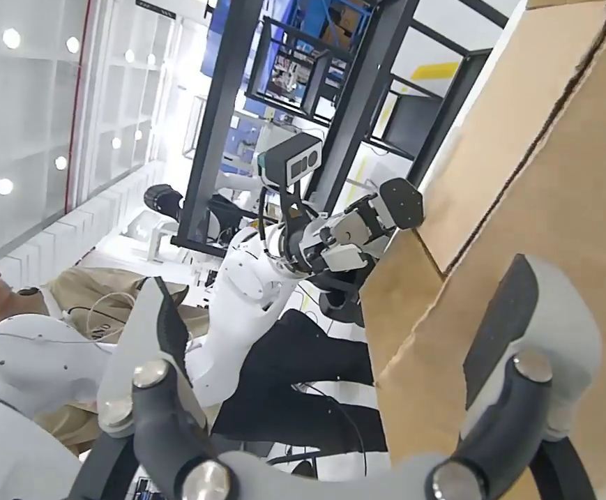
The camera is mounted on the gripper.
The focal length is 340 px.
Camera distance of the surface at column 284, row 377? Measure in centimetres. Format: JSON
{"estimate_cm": 92.5}
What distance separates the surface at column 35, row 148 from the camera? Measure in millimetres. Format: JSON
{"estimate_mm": 4166}
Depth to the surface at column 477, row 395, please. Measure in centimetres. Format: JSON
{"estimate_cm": 7.6}
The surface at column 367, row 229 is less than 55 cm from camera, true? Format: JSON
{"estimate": true}
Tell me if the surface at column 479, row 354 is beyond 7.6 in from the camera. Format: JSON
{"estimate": false}
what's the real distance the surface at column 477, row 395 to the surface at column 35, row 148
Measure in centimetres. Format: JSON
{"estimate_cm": 530.9}
